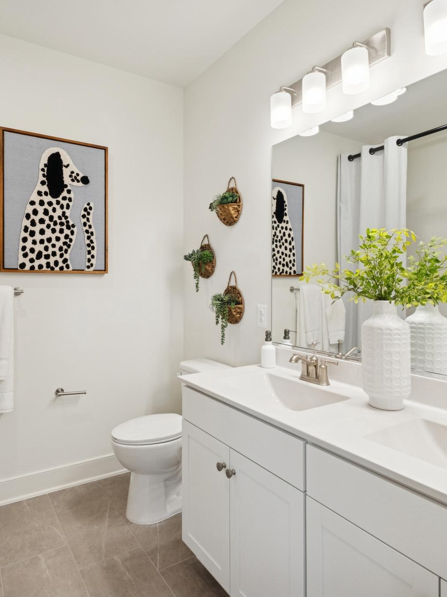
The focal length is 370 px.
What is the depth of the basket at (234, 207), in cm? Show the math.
Edges: (236, 180), (218, 218)
True span ≈ 25.4 cm
Span in pixels = √((236 - 218)² + (218 - 180)²) = 42 px
Distance from the camera = focal length × true span / span in pixels = 370 × 25.4 / 42 = 223.8 cm
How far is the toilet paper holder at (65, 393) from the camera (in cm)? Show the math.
Edges: (54, 392), (87, 392)
True span ≈ 20.5 cm
Span in pixels = 87 - 54 = 33 px
Distance from the camera = focal length × true span / span in pixels = 370 × 20.5 / 33 = 229.8 cm
